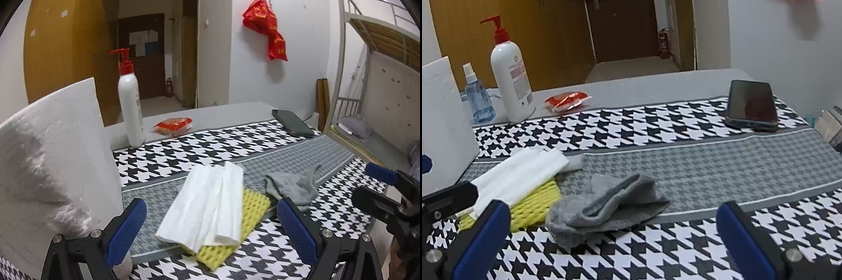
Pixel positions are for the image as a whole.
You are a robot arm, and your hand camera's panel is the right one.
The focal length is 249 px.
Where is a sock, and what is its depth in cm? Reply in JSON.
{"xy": [604, 212], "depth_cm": 17.2}
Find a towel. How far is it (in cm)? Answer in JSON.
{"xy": [523, 175], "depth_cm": 23.9}
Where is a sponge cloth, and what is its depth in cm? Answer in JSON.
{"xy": [527, 208], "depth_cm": 21.7}
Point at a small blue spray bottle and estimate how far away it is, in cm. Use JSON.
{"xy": [477, 98], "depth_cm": 45.4}
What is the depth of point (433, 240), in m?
0.20
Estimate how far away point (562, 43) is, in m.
2.40
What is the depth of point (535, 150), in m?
0.28
